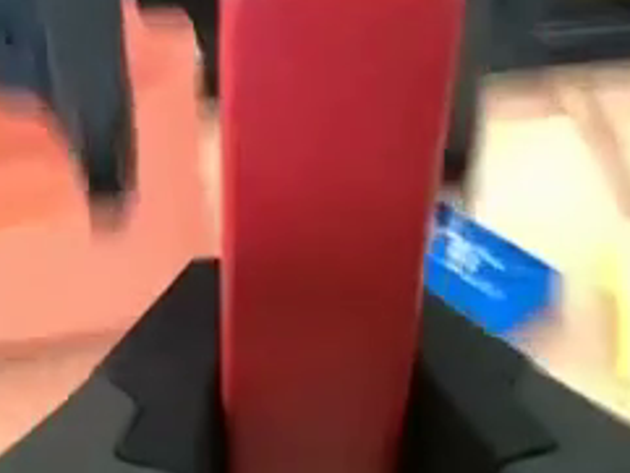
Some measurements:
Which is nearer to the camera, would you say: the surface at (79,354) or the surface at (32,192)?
surface at (79,354)
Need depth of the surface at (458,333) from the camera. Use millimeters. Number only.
85
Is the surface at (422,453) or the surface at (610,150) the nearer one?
surface at (422,453)
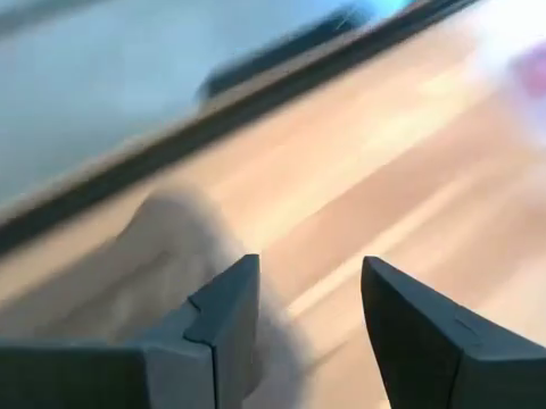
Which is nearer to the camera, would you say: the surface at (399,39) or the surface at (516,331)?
surface at (516,331)
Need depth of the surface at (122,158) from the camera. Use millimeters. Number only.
308
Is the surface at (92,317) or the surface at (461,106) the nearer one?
surface at (92,317)
